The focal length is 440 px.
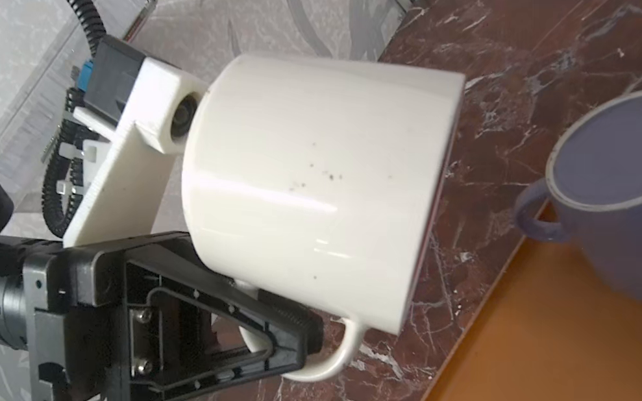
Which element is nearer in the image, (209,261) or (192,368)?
(209,261)

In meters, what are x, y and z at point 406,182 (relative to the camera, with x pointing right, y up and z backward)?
(0.022, 0.004, -0.125)

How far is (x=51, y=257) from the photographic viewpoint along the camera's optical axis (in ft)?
0.498

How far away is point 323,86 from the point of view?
0.458ft

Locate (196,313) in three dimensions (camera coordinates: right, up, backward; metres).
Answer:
(-0.058, -0.049, -0.192)

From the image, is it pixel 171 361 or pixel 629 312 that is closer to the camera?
pixel 171 361

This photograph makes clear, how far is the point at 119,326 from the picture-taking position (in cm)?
16.7

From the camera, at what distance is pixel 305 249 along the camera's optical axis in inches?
5.27

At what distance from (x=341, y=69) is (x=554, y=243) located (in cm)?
27.6

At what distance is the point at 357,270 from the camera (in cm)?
13.1

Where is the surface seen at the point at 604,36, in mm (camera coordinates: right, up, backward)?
(248, 133, -446)

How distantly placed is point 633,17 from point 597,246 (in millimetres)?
261

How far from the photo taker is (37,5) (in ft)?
1.921

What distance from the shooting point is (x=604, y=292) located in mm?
309

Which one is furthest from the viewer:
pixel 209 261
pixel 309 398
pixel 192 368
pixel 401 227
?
pixel 309 398

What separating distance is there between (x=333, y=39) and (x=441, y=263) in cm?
49.6

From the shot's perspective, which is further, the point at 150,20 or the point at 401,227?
the point at 150,20

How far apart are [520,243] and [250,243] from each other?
28.5cm

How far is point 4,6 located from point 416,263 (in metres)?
0.680

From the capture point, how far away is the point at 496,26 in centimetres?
57.6

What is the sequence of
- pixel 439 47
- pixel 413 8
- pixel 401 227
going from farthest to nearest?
pixel 413 8 → pixel 439 47 → pixel 401 227

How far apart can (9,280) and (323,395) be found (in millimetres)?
323

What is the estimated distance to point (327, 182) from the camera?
12.9 centimetres
